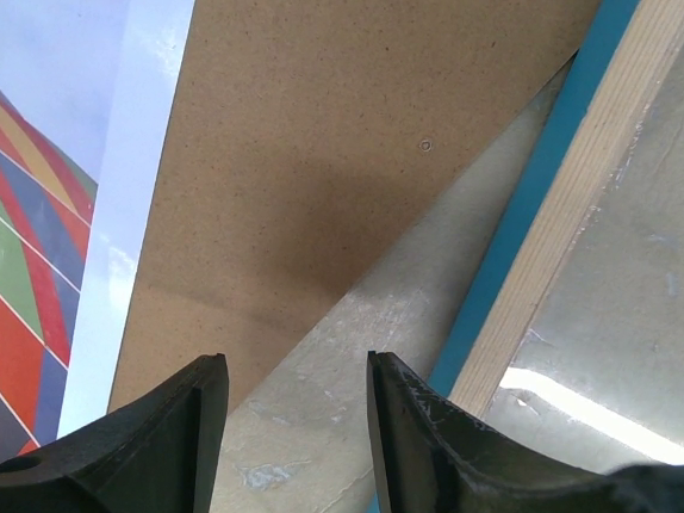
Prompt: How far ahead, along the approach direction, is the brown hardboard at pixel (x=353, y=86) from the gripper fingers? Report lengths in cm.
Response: 5.4 cm

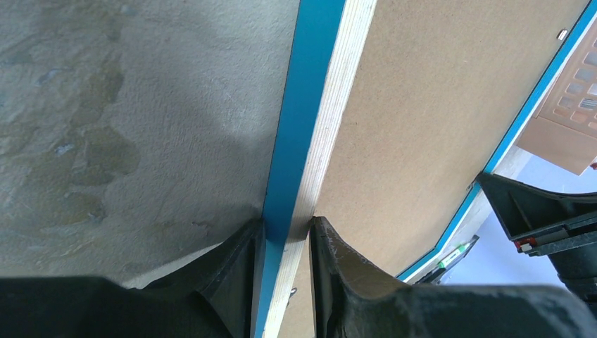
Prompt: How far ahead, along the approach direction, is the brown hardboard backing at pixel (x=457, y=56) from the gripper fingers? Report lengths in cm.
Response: 9.7 cm

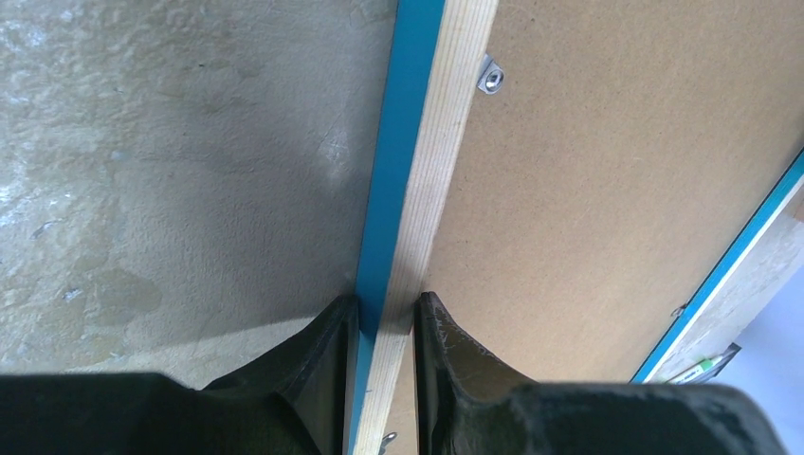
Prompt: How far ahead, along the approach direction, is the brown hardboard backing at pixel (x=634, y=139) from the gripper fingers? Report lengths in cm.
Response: 5.9 cm

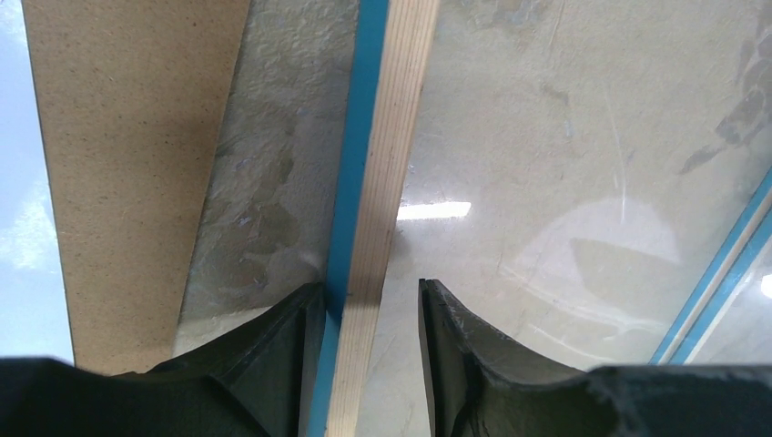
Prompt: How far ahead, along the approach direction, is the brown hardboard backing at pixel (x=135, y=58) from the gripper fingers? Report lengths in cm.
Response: 1.0 cm

